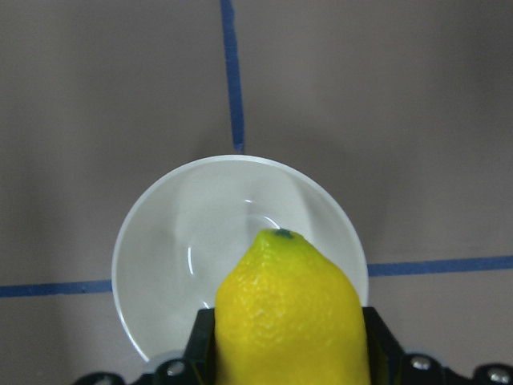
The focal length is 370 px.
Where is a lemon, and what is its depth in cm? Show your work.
Pixel: (293, 313)
Edge pixels: (216, 307), (361, 307)
Apparent size = 361 - 216 = 145 px
Actual size ~ 5.5 cm
Depth = focal length * actual size / apparent size = 370 * 5.5 / 145 = 14.0 cm
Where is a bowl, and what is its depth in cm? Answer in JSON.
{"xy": [176, 241], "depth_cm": 27.1}
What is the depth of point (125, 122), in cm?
28.5
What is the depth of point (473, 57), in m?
0.257
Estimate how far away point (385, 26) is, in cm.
26.0
